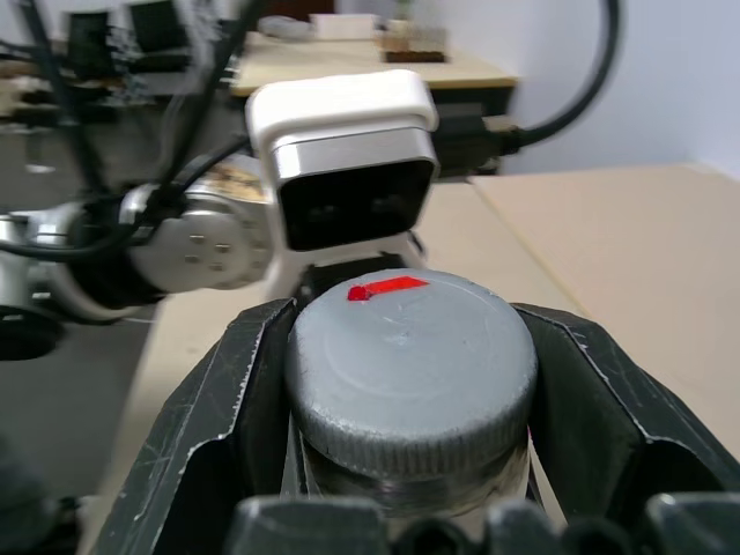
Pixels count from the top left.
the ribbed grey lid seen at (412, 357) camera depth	3 in.
